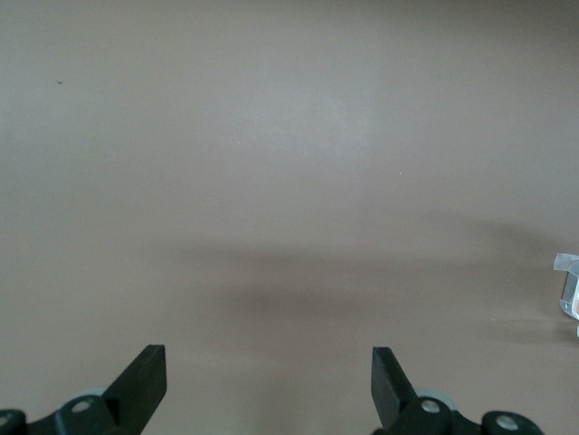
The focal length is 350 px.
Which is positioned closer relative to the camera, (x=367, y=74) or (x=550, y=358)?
(x=367, y=74)

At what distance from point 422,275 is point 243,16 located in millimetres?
520

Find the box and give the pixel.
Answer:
[568,289]

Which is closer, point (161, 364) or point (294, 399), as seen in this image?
point (161, 364)

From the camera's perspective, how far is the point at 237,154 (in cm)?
58.5

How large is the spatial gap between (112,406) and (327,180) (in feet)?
1.655

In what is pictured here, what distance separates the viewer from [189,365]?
63.5 cm

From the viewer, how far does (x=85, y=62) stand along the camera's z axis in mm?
570

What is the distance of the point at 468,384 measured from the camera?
0.628 metres

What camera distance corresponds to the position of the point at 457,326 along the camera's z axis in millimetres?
615

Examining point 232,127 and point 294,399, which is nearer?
point 232,127

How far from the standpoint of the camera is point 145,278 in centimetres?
61.6

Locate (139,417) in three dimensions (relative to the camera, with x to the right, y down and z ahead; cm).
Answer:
(-5.6, 7.2, 12.9)

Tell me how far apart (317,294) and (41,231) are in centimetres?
49.6

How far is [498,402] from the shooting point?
63.1 centimetres

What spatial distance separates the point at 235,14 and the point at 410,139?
0.346 metres

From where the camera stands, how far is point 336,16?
0.553m

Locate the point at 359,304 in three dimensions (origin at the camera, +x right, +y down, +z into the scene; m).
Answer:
(0.118, 0.144, 0.613)
